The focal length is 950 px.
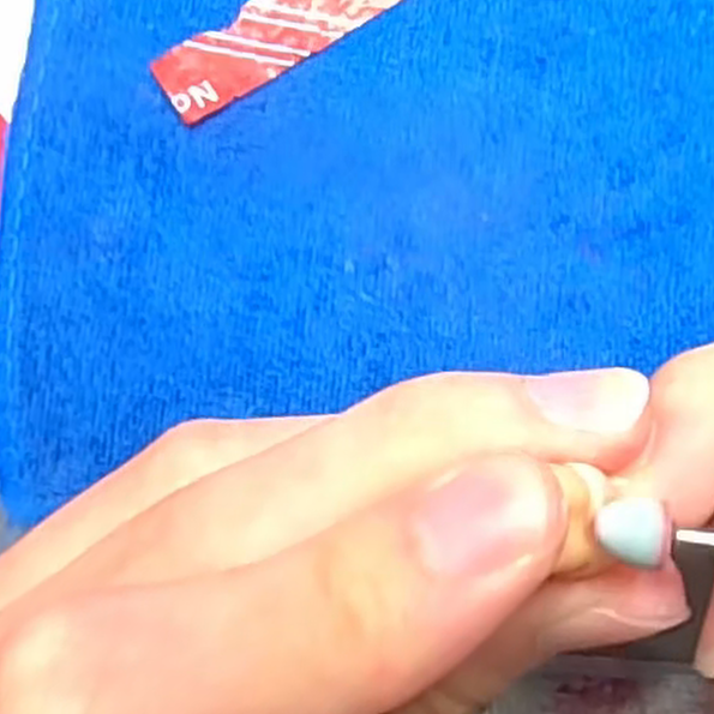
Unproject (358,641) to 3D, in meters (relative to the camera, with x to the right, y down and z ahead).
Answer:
(0.000, 0.024, 0.082)

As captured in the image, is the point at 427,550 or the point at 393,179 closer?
the point at 427,550

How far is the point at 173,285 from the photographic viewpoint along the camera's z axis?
168mm

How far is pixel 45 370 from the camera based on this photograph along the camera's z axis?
16.9 cm

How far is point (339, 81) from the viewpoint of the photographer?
167 millimetres

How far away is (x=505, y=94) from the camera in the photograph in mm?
165

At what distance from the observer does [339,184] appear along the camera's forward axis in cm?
16.6

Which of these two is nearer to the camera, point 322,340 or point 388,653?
point 388,653

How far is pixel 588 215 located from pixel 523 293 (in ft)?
0.06

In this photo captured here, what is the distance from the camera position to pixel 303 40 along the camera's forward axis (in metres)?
0.17

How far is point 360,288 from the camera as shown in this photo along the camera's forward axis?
166 mm

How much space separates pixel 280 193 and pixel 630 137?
0.06m

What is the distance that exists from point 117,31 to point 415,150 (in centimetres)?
5.9

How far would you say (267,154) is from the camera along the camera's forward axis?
0.550 feet

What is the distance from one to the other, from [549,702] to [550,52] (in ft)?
0.36

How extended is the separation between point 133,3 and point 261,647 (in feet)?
0.43

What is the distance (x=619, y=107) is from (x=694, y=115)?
0.01 m

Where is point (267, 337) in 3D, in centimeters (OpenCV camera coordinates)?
(-1.6, -0.4, 16.7)

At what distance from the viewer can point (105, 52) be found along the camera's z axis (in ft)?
0.56

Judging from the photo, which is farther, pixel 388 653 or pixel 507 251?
pixel 507 251

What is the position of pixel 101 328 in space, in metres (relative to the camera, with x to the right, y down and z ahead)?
(-0.045, -0.005, 0.168)
